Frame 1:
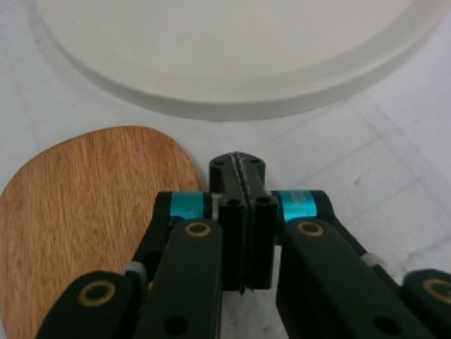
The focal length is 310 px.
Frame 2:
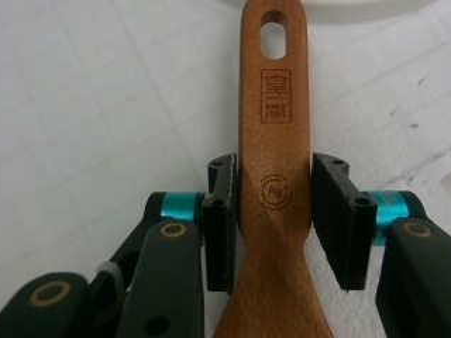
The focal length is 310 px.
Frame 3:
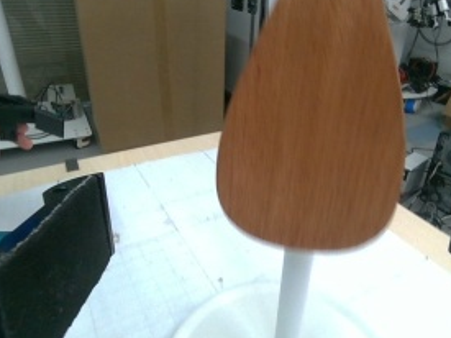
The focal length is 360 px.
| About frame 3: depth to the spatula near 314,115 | 16.1 cm. |
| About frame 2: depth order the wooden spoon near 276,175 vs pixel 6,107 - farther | Pixel 6,107. |
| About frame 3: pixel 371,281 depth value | 40.0 cm. |
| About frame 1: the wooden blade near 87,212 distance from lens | 10.6 cm. |
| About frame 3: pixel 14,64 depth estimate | 192.0 cm. |
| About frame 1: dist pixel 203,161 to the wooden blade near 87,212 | 4.6 cm. |
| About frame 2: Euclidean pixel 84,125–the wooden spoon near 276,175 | 8.5 cm. |
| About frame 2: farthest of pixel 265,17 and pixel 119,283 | Pixel 265,17. |
